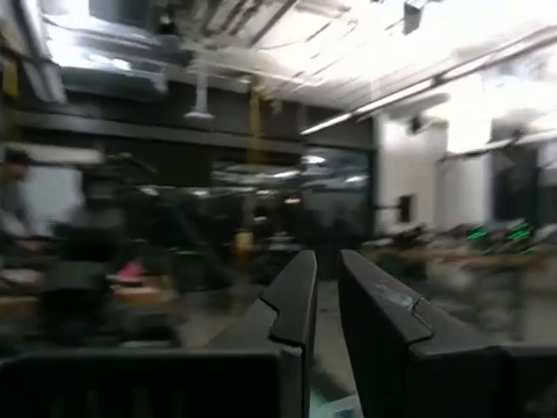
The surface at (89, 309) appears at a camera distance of 384 millimeters.
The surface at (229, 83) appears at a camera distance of 4782 millimeters.
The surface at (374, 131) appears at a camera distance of 5357 millimeters.
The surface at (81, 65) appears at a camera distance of 3918 millimeters.
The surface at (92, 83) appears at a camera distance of 4195 millimeters.
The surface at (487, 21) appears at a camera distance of 3056 millimeters.
